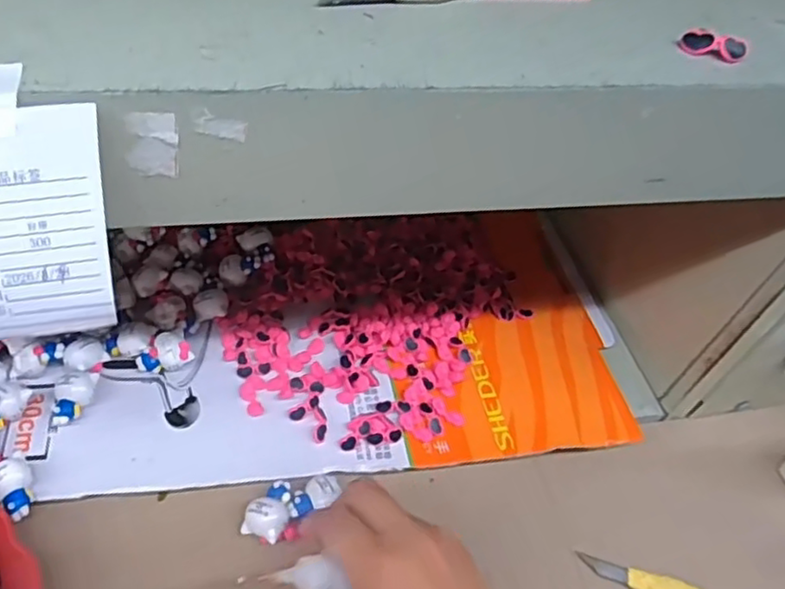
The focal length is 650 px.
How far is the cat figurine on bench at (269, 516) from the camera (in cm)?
37.6
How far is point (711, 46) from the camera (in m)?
0.248
